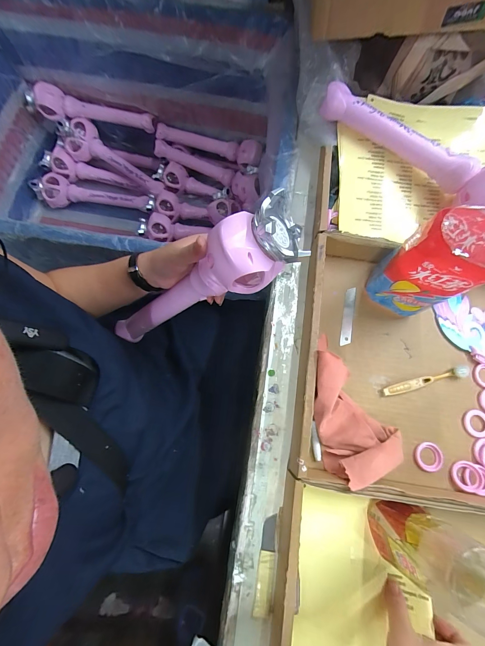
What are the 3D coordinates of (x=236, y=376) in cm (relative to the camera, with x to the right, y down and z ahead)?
(-1.2, 10.5, 54.3)

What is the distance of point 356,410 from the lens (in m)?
0.388

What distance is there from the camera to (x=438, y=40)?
1.332 feet

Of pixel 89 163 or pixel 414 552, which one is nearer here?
pixel 414 552

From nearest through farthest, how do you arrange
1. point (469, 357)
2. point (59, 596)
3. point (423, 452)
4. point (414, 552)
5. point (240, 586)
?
point (59, 596), point (414, 552), point (240, 586), point (423, 452), point (469, 357)

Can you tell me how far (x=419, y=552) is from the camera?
0.896ft

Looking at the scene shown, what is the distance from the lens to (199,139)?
2.745 feet

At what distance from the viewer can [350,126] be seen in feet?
1.471

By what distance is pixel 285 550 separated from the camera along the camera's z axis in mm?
317

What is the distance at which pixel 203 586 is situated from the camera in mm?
906

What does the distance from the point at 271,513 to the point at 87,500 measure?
0.237m

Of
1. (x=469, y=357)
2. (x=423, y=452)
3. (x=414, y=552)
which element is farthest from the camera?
(x=469, y=357)

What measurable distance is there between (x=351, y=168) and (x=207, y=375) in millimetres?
444

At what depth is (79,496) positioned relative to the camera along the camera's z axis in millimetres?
231

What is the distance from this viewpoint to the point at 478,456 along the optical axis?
38.9 centimetres

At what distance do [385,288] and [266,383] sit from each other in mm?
221

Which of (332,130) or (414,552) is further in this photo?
(332,130)

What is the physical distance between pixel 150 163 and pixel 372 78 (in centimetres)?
67.6

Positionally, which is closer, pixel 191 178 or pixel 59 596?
pixel 59 596

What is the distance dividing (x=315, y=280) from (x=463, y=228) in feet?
0.601

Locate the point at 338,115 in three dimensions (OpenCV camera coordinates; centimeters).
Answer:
(15.3, -33.3, 44.2)

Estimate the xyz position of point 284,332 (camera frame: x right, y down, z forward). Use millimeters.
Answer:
(66, 15, 432)

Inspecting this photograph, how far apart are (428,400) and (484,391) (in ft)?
0.289
